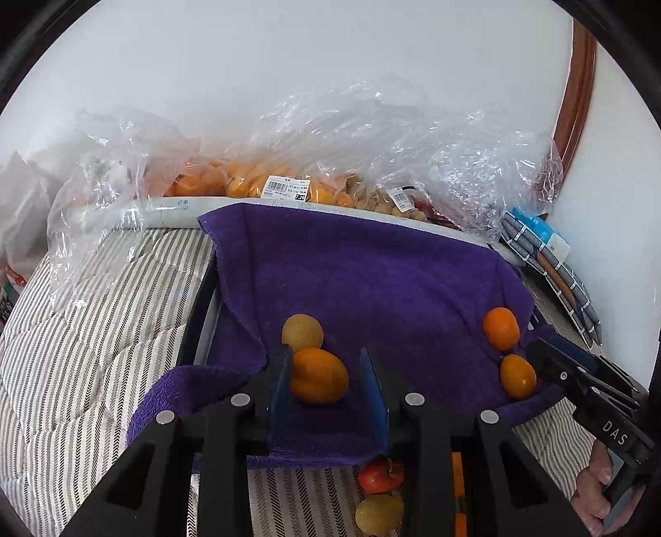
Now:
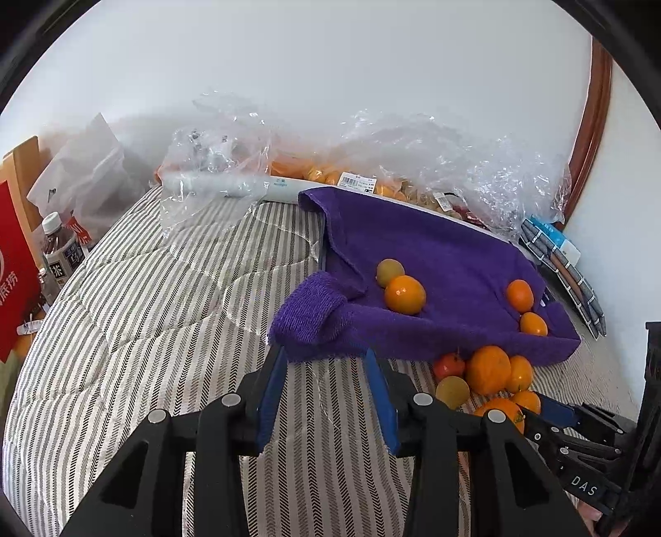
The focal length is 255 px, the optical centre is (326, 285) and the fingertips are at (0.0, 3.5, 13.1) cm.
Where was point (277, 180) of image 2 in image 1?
[179, 203]
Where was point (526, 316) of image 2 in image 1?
[509, 361]
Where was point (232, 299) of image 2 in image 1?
[111, 385]
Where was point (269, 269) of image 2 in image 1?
[152, 337]
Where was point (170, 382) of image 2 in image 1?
[68, 483]
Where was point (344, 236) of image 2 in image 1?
[246, 277]
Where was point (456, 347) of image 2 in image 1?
[388, 457]
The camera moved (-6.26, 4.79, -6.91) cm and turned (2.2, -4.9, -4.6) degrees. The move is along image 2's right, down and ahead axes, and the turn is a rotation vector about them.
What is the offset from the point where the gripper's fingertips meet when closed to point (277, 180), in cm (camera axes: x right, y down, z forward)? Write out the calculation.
In image 1: (179, 203)
Lens distortion: too large to triangulate
Estimated depth ≈ 30.7 cm
Right of the camera ≈ -6.3 cm
Down from the camera ≈ -13.7 cm
From the fingertips = (right, down, depth) - fingertips = (-6.3, -13.7, 30.7) - (0.0, 3.5, 13.1) = (-6.3, -17.2, 17.6) cm
Is that point where the fingertips would close? no
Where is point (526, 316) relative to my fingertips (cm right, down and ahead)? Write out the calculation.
In image 1: (509, 361)
Lens distortion: too large to triangulate
Estimated depth ≈ 21.7 cm
Right of the camera ≈ 22.3 cm
Down from the camera ≈ 3.4 cm
From the fingertips = (right, down, depth) - fingertips = (22.3, 3.4, 21.7) - (0.0, 3.5, 13.1) = (22.3, -0.1, 8.6) cm
Is that point where the fingertips would close? no
